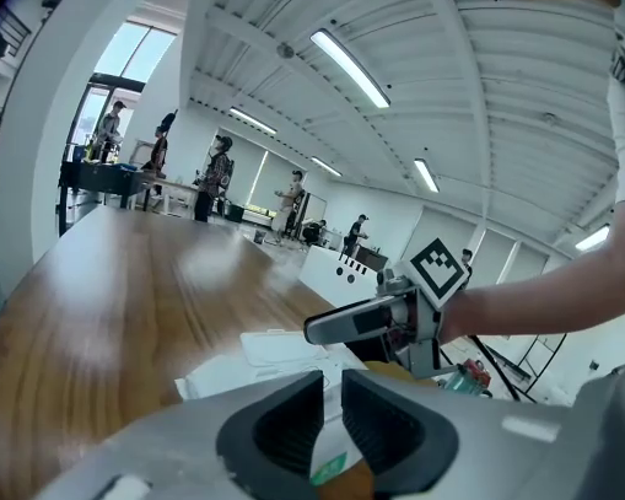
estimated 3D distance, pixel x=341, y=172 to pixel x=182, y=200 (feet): 14.7
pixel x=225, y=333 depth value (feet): 0.7
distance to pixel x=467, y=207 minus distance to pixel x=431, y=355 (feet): 11.3
